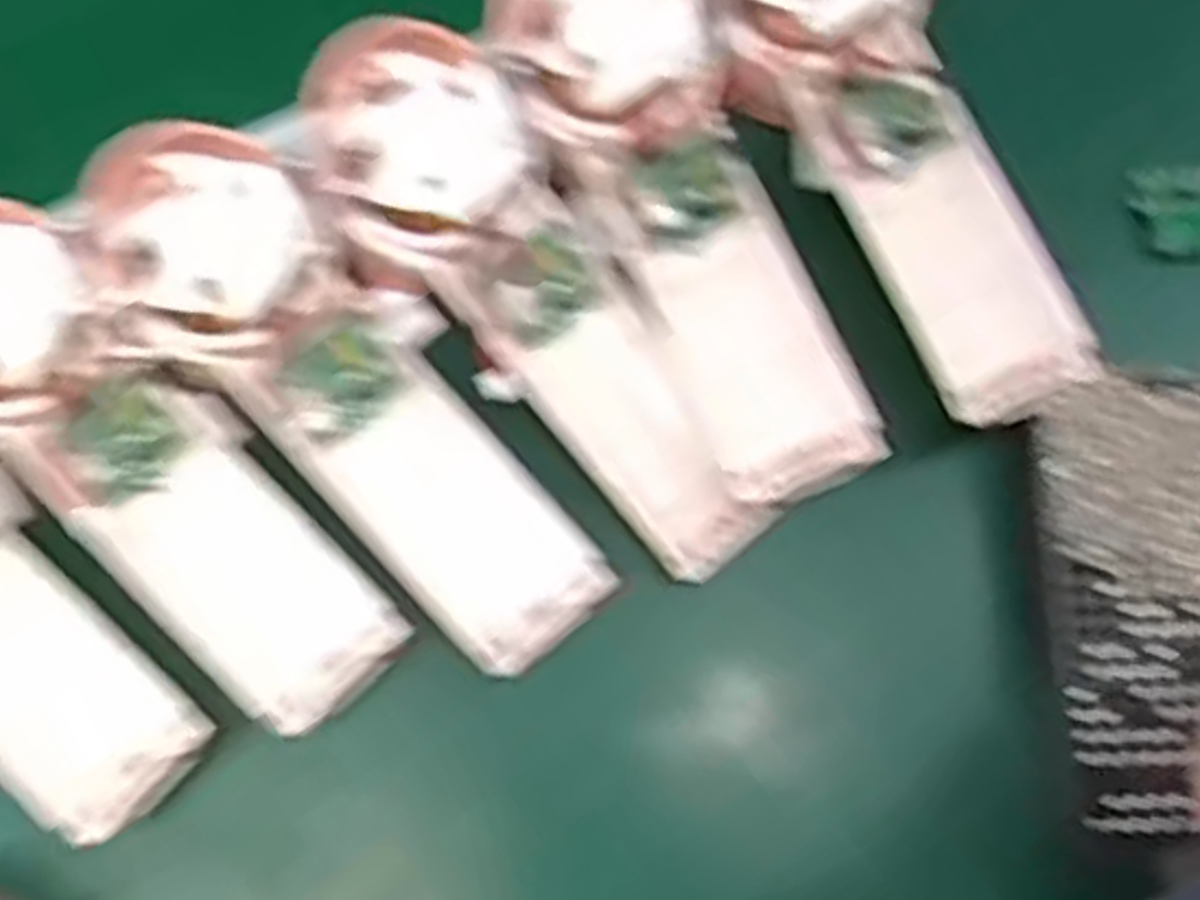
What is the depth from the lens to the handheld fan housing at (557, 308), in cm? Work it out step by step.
Edges: (349, 23), (696, 582)
Real size across the line of sight ≈ 18.8 cm
Apparent size = √((696 - 349)² + (582 - 23)²) = 658 px
Focal length ≈ 1340 px
Depth = focal length · real size / apparent size = 1340 · 18.8 / 658 = 38.3 cm
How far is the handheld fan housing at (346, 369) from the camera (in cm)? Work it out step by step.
Edges: (117, 136), (541, 659)
Real size across the line of sight ≈ 18.9 cm
Apparent size = √((541 - 117)² + (659 - 136)²) = 673 px
Depth = focal length · real size / apparent size = 1340 · 18.9 / 673 = 37.6 cm
